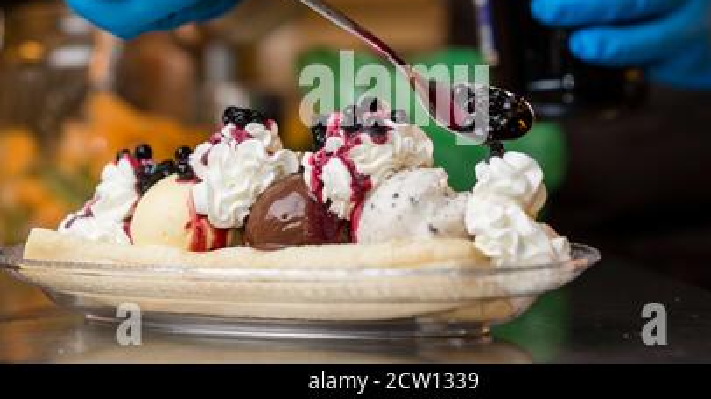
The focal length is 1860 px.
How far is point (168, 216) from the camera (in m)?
0.718
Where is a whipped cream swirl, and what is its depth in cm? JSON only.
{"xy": [363, 161], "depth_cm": 69.5}
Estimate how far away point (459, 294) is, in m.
0.648
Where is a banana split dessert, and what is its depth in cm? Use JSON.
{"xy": [309, 203], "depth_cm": 69.2}
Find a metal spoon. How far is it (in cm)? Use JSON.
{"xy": [429, 93], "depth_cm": 72.6}
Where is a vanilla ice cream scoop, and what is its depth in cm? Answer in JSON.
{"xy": [412, 209], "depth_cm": 67.8}
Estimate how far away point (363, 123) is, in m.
0.709
